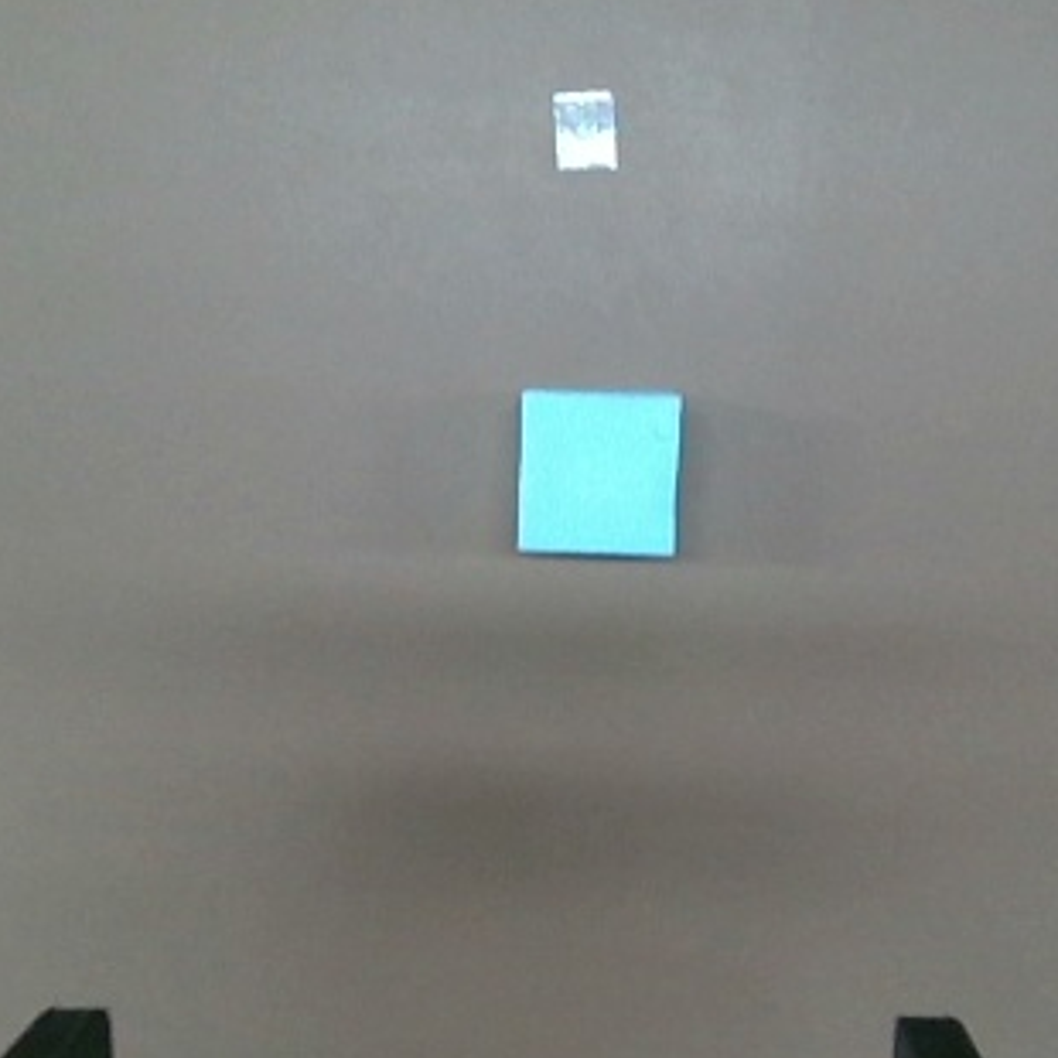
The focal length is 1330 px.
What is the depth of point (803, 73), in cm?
51.5
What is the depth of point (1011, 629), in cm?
55.1
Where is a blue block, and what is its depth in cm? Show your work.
Pixel: (598, 448)
Edge pixels: (596, 555), (602, 395)
Apparent size = √((602 − 596)² + (555 − 395)²) = 160 px
True size ≈ 6.1 cm
Distance = focal length × true size ÷ apparent size = 1330 × 6.1 ÷ 160 = 50.7 cm
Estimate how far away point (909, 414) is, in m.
0.538
